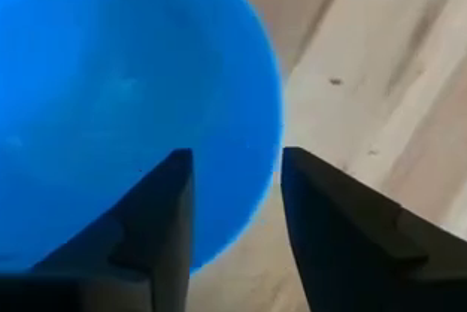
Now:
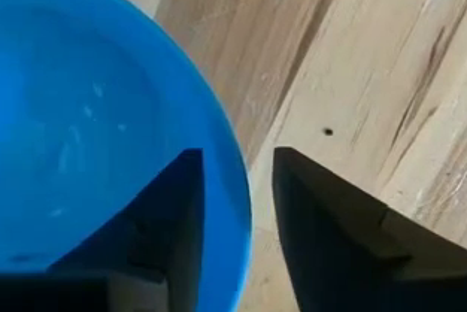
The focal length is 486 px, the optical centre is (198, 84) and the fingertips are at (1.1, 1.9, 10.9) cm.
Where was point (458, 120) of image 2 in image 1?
[439, 80]
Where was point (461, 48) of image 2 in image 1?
[445, 20]
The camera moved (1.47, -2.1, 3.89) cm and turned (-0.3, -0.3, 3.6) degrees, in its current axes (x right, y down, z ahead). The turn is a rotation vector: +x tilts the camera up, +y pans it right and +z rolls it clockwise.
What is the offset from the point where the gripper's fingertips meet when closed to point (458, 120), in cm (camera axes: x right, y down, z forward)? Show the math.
Same point in image 1: (439, 80)
Lens distortion: small
Without the rotation = (439, 80) rotated by (0.3, 0.3, -3.6) degrees = (441, 62)
Shift in y = 62 − 120 = -58 px
Pixels from centre = 62 − 84 = -22 px
Depth = (focal length × move down − pixels from centre × move ahead) ÷ shift = (486 × (-2.1) − (-22) × 3.89) ÷ (-58) = (-1020.6 − (-85.58)) ÷ (-58) = -935.02 ÷ (-58) = 16.1 cm
Right of the camera = (x − centre x) × depth ÷ focal length = (458 − 198) × 16.1 ÷ 486 = 8.6 cm
Down from the camera = (y − centre y) × depth ÷ focal length = (120 − 84) × 16.1 ÷ 486 = 1.2 cm
From the fingertips = (right, down, depth) − fingertips = (8.6, 1.2, 16.1) − (1.1, 1.9, 10.9) = (7.5, -0.7, 5.2) cm
Is that point where the fingertips would close? no
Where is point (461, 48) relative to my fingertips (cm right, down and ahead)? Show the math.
Same point in image 1: (445, 20)
Lens distortion: small
Without the rotation = (445, 20) rotated by (0.3, 0.3, -3.6) degrees = (444, 2)
Shift in y = 2 − 48 = -46 px
Pixels from centre = 2 − 84 = -82 px
Depth = (focal length × move down − pixels from centre × move ahead) ÷ shift = (486 × (-2.1) − (-82) × 3.89) ÷ (-46) = (-1020.6 − (-318.98)) ÷ (-46) = -701.62 ÷ (-46) = 15.3 cm
Right of the camera = (x − centre x) × depth ÷ focal length = (461 − 198) × 15.3 ÷ 486 = 8.3 cm
Down from the camera = (y − centre y) × depth ÷ focal length = (48 − 84) × 15.3 ÷ 486 = -1.1 cm
From the fingertips = (right, down, depth) − fingertips = (8.3, -1.1, 15.3) − (1.1, 1.9, 10.9) = (7.2, -3.0, 4.4) cm
Is that point where the fingertips would close? no
